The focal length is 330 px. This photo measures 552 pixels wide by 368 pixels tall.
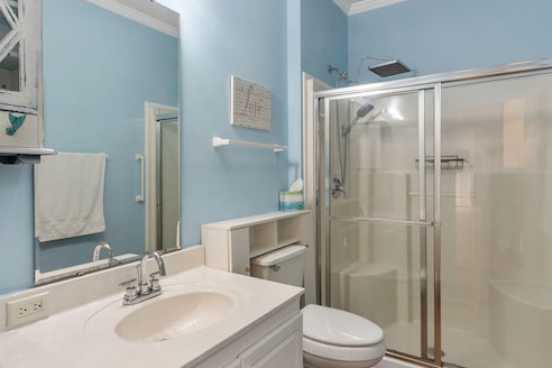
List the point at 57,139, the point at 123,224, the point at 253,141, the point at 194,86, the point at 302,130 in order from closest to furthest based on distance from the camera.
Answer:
1. the point at 57,139
2. the point at 123,224
3. the point at 194,86
4. the point at 253,141
5. the point at 302,130

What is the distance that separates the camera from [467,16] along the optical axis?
8.62 ft

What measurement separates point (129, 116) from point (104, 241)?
50 cm

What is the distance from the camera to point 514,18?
249 cm

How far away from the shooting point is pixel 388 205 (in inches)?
94.9

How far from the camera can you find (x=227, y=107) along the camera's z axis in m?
1.81

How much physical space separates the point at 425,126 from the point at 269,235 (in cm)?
124

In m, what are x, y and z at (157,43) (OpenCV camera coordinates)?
(-0.52, -0.62, 1.42)

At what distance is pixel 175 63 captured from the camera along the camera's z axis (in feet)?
4.91

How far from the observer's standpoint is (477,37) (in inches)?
103

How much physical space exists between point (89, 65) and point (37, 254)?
67 centimetres

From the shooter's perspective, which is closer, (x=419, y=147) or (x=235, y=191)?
(x=235, y=191)

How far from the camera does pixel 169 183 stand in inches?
58.2

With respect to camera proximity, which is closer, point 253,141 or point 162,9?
point 162,9

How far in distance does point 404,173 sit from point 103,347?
2056 mm

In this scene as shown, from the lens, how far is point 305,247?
2165 millimetres

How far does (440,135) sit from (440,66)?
0.93 metres

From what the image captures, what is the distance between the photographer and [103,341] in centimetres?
89

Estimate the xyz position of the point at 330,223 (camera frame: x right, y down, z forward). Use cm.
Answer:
(40, 29, 251)

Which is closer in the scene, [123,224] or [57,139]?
[57,139]

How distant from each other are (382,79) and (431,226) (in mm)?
1460

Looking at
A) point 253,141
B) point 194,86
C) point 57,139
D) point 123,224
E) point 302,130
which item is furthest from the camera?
point 302,130

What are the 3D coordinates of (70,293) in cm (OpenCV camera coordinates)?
(-68, 36, 109)
